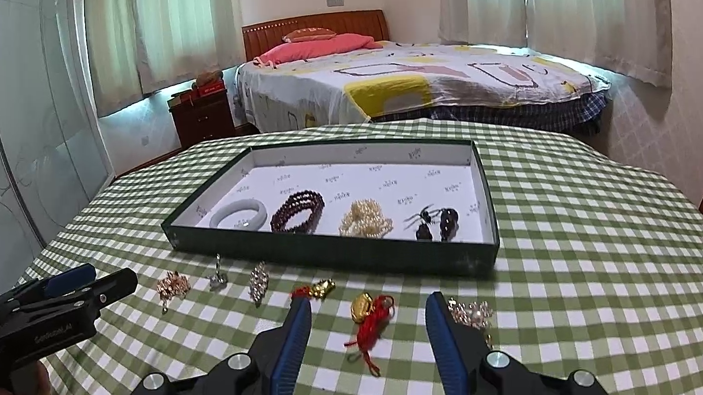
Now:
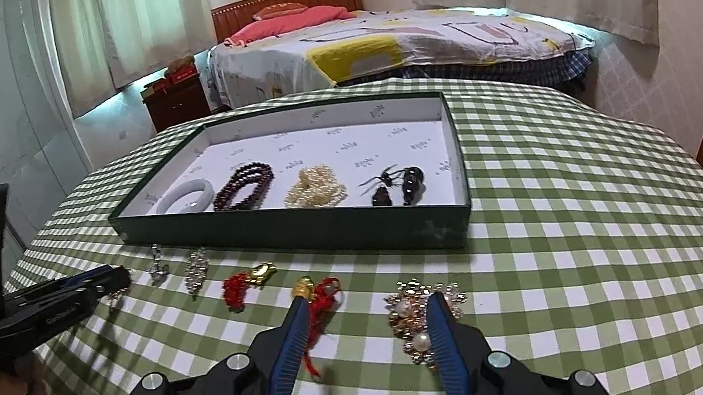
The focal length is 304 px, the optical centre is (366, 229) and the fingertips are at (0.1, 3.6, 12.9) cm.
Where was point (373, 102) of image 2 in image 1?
[412, 144]
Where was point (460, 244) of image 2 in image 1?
[487, 274]
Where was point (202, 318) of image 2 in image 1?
[267, 323]
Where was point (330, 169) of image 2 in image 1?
[377, 204]
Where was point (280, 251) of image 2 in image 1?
[337, 271]
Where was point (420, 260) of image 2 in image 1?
[455, 285]
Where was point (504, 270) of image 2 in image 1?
[520, 296]
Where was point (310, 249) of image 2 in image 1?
[363, 271]
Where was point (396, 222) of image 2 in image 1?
[436, 254]
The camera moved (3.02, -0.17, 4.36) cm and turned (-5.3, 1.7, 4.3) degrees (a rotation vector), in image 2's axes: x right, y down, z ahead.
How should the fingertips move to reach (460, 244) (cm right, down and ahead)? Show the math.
Same point in image 1: (487, 274)
Lens distortion: too large to triangulate
Estimated depth ≈ 18.1 cm
Right of the camera ≈ 5.8 cm
Down from the camera ≈ 0.9 cm
Offset = (right, down, depth) - fingertips = (5.8, 0.9, 18.1) - (0.1, 3.6, 12.9) = (5.7, -2.7, 5.2) cm
Between the fingers? no
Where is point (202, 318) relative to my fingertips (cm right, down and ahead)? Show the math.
Same point in image 1: (267, 323)
Lens distortion: too large to triangulate
Estimated depth ≈ 16.8 cm
Right of the camera ≈ -10.5 cm
Down from the camera ≈ 5.7 cm
Offset = (right, down, depth) - fingertips = (-10.5, 5.7, 16.8) - (0.1, 3.6, 12.9) = (-10.6, 2.1, 3.9) cm
Between the fingers? no
